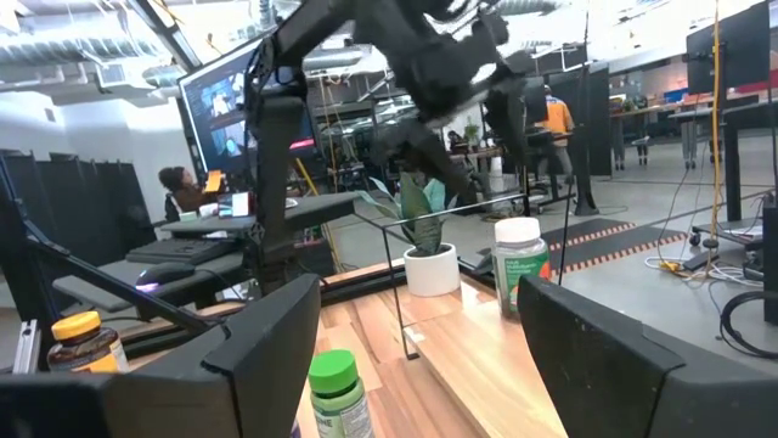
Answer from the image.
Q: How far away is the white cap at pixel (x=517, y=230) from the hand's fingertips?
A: 14.3 in
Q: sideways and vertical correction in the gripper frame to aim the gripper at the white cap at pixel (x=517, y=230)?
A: right 5.3 in, down 4.3 in
